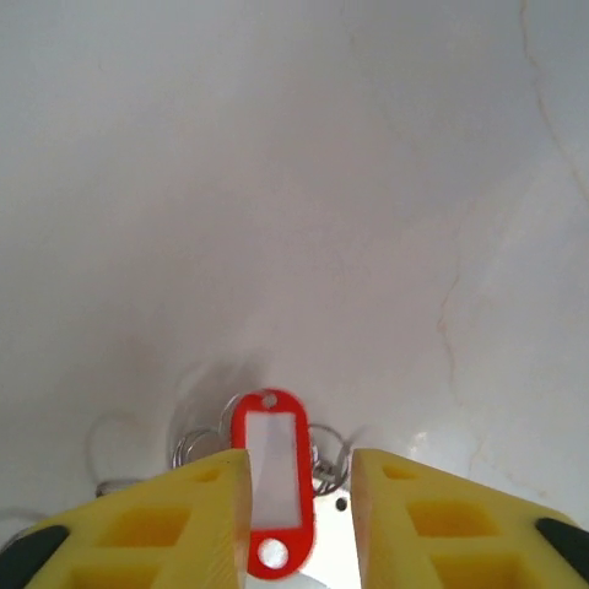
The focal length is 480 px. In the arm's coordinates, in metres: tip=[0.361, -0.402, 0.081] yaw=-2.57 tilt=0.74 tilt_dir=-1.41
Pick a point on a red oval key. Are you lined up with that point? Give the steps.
Red oval key: at (268, 403)
Spot straight below the gripper: (256, 455)
Offset right in the picture ≈ 0.004 m
Offset up in the picture ≈ 0.013 m
Picture right, in the arm's axes = (cos(yaw), sin(yaw)) = (cos(-2.57), sin(-2.57)) = (-0.841, -0.541)
Picture up, in the arm's axes = (-sin(yaw), cos(yaw)) = (0.541, -0.841)
Move = offset right * picture right + offset up * picture up = 0.004 * (-0.841, -0.541) + 0.013 * (0.541, -0.841) = (0.004, -0.013) m
Target = tip + move = (0.361, -0.402) + (0.004, -0.013) = (0.365, -0.415) m
Length of the move = sqrt(0.004^2 + (-0.013)^2) = 0.014 m
Lined up (within 0.02 m)? 0.014 < 0.02, so yes
